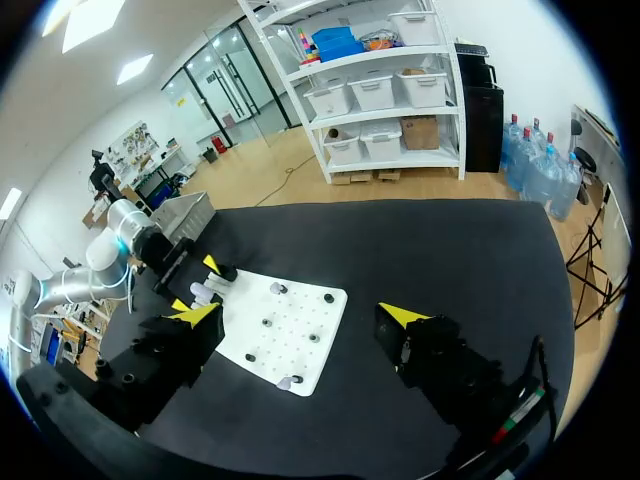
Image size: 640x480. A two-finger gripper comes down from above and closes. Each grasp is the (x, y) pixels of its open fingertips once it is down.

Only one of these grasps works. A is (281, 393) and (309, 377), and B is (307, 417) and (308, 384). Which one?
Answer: A

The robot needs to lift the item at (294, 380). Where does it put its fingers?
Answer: [[284, 374], [304, 390]]

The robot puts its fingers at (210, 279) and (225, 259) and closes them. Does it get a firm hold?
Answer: Yes

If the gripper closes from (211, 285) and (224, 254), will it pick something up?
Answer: Yes

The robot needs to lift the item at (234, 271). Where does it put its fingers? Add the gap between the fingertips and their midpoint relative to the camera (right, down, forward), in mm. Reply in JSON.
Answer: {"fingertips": [[215, 280], [224, 259]], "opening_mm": 47, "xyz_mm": [-166, 70, 378]}

